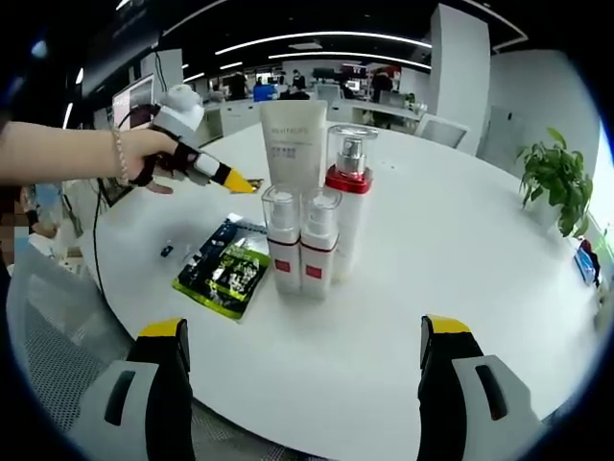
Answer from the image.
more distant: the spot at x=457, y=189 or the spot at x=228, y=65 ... the spot at x=228, y=65
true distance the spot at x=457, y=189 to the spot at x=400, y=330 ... 0.457 m
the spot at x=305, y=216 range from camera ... 0.158 m
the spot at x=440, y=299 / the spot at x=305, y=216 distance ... 0.202 m
